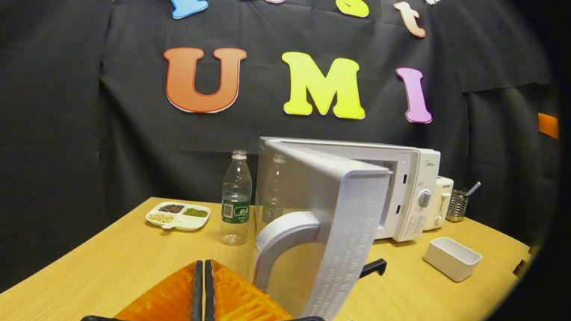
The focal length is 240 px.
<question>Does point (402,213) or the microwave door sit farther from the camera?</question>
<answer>Point (402,213) is further away.</answer>
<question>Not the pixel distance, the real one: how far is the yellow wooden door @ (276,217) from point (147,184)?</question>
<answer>I can't spot any yellow wooden door.</answer>
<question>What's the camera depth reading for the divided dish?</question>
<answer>0.535m, roughly.</answer>
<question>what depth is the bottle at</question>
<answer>It's roughly 0.455m from the lens.</answer>
